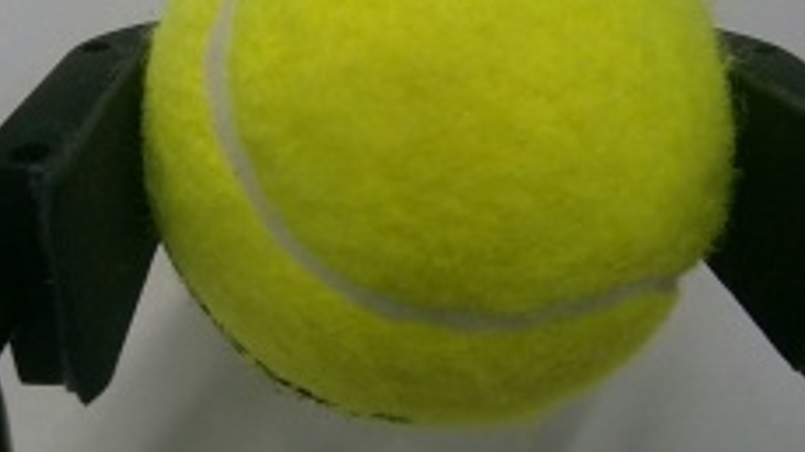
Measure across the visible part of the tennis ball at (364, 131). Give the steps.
Physical size ≈ 6.8 cm
Edge pixels: (145, 131), (729, 131)
Size in pixels = 729 - 145 = 584 px
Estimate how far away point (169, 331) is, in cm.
13.2
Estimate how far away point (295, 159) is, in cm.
7.9
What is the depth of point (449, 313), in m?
0.079
